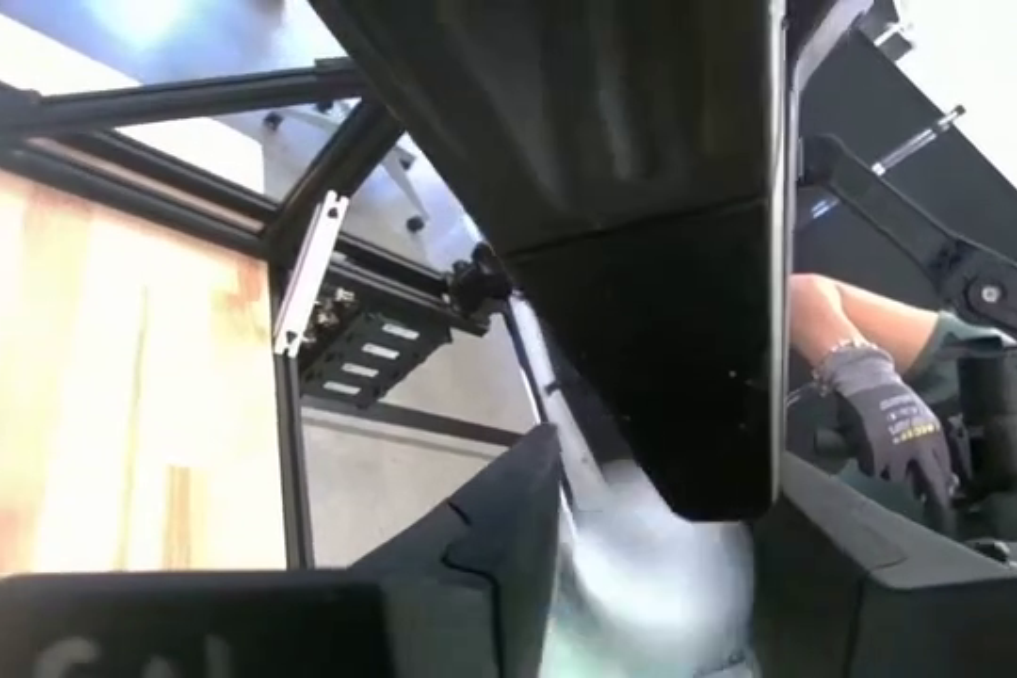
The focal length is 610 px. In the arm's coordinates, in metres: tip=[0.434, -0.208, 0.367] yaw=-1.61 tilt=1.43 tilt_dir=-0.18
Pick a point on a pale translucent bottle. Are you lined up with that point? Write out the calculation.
Pale translucent bottle: at (658, 573)
Where the gripper would land, going straight down: below the picture
Gap right in the picture ≈ 0.004 m
Gap up in the picture ≈ -0.023 m (measured in the arm's xy plane; from this camera angle, the point appears above the landing spot)
Picture right, in the arm's axes = (cos(yaw), sin(yaw)) = (cos(-1.61), sin(-1.61)) = (-0.039, -0.999)
Picture up, in the arm's axes = (-sin(yaw), cos(yaw)) = (0.999, -0.039)
Move = gap right · picture right + gap up · picture up = 0.004 · (-0.039, -0.999) + (-0.023) · (0.999, -0.039) = (-0.023, -0.003) m
Goal = tip + move = (0.434, -0.208) + (-0.023, -0.003) = (0.411, -0.211) m
Length of the move = √((-0.023)² + (-0.003)²) = 0.023 m
Lined up (within 0.02 m)? 0.023 ≥ 0.02, so no
